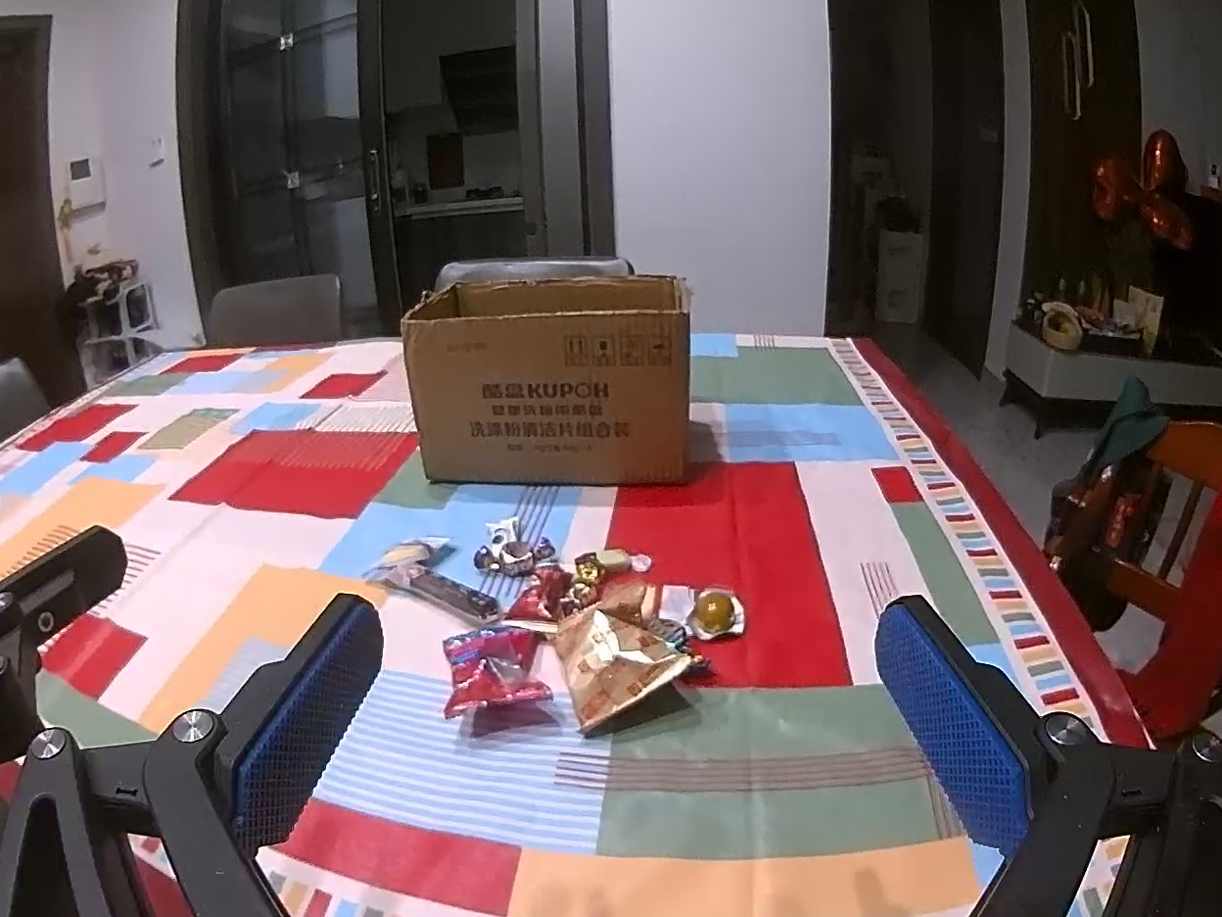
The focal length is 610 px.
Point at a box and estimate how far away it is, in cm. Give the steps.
Position in the image: (562, 377)
Edges: (410, 387), (688, 378)
Apparent size = sqrt((688 - 410)**2 + (387 - 378)**2) = 278 px
Real size ~ 22.6 cm
Distance = focal length * real size / apparent size = 610 * 22.6 / 278 = 49.6 cm
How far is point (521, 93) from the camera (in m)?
1.678
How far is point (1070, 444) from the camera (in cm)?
199.3
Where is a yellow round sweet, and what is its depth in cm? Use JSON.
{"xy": [715, 607], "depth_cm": 34.9}
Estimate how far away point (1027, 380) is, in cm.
212.3
